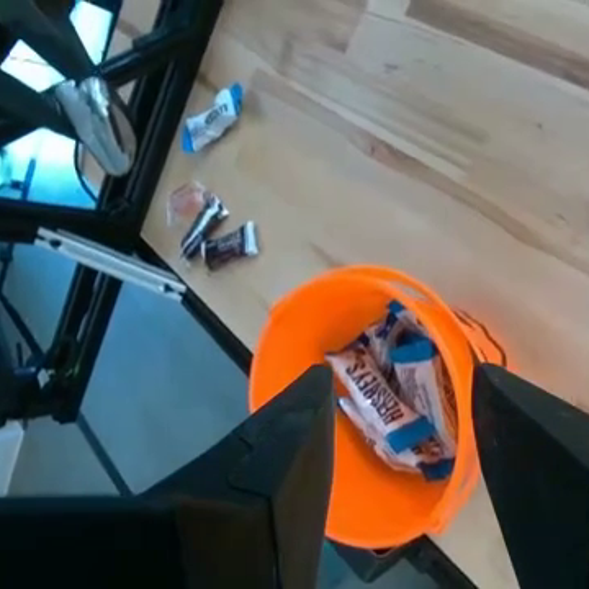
The scene depth at the orange basket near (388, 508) is 12.5 inches.
Measured in the wrist cam image, the orange basket's vertical distance from the end effector's aim line is 6.9 inches down.
